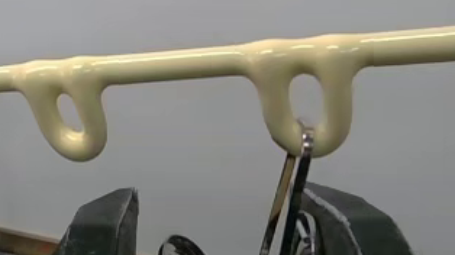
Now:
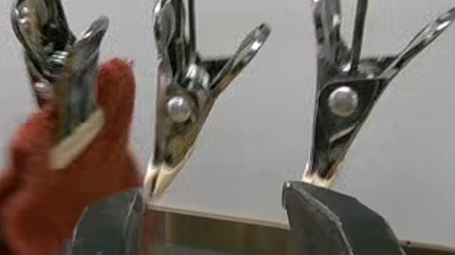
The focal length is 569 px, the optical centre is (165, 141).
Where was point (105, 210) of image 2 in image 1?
on the gripper
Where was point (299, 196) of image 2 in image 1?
on the gripper
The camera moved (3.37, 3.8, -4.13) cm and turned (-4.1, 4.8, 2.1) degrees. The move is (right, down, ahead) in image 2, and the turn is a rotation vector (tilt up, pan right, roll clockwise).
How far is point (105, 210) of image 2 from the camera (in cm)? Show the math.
Same point in image 1: it moves with the camera, so can't triangulate
Depth by eye ~ 8.6 cm
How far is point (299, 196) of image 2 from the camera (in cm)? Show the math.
Same point in image 1: it moves with the camera, so can't triangulate
Depth by eye ~ 9.7 cm
